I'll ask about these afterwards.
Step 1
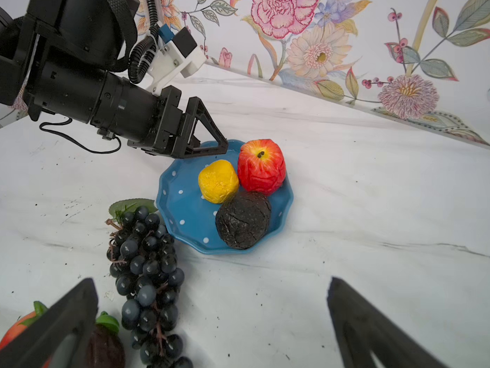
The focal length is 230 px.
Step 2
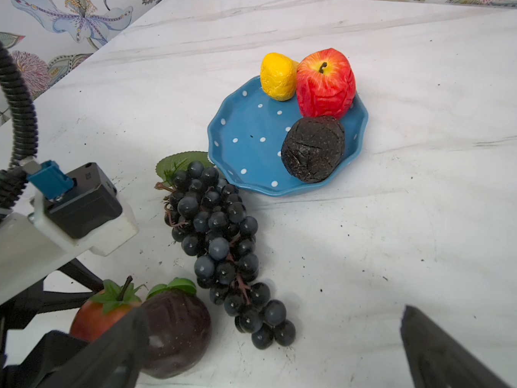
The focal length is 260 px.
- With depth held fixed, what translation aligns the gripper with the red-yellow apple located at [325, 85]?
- Roughly 53 mm right and 52 mm up.
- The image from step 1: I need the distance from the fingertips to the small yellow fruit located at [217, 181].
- Approximately 220 mm.
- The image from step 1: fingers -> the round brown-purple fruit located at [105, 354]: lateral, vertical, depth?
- Go 93 mm left, 141 mm down and 49 mm forward.
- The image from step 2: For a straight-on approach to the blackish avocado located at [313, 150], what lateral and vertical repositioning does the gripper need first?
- 35 mm right and 5 mm up, roughly.
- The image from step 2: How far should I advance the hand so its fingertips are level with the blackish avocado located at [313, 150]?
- Roughly 164 mm ahead of the tips.
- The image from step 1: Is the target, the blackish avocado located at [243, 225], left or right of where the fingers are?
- The blackish avocado located at [243, 225]? right.
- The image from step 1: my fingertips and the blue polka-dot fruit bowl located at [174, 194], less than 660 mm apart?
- yes
